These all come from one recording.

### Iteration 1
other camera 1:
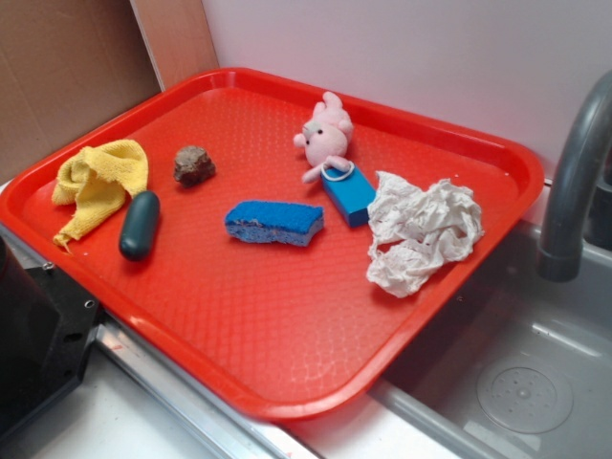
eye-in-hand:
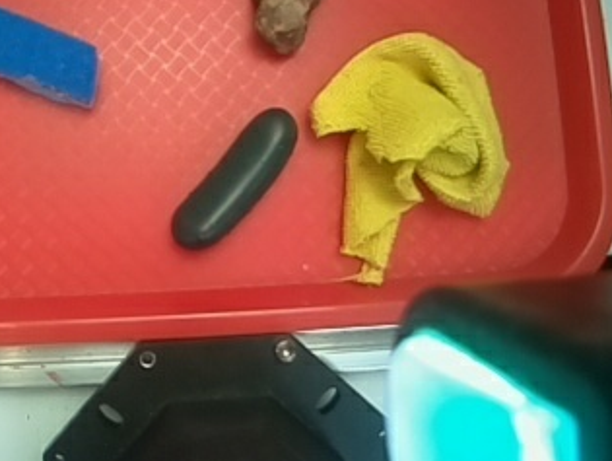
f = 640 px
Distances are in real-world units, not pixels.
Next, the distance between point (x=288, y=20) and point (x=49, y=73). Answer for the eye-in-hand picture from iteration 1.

10 centimeters.

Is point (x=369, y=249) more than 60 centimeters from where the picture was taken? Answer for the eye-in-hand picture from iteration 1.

No.


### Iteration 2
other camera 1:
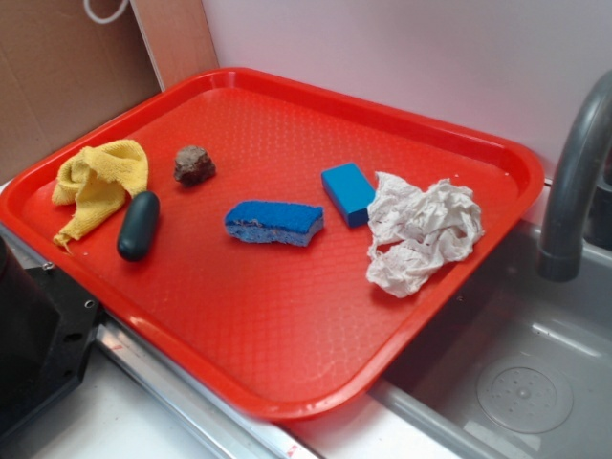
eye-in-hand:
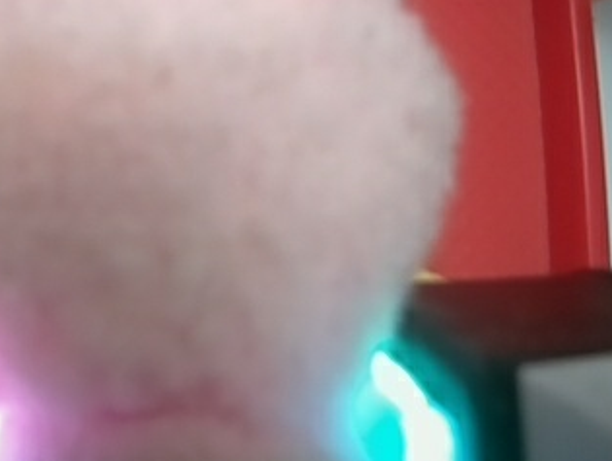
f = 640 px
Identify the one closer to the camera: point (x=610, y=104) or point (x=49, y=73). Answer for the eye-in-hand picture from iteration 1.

Point (x=49, y=73).

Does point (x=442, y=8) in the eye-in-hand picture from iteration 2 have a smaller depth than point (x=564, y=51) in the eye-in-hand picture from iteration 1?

Yes.

